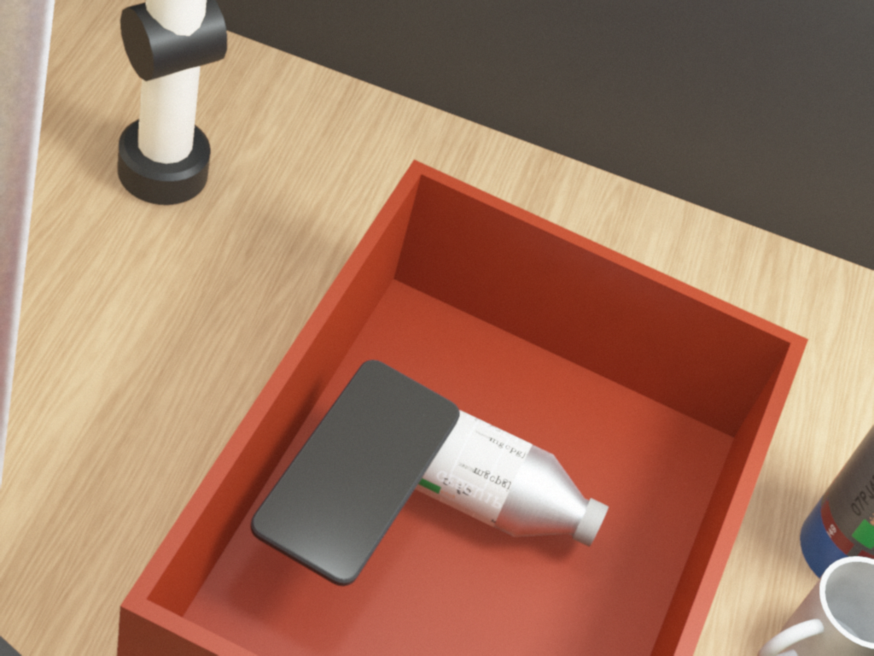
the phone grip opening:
75 mm
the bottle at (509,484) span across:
59 mm
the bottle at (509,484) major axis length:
116 mm
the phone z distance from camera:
1017 mm
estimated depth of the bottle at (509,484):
1046 mm
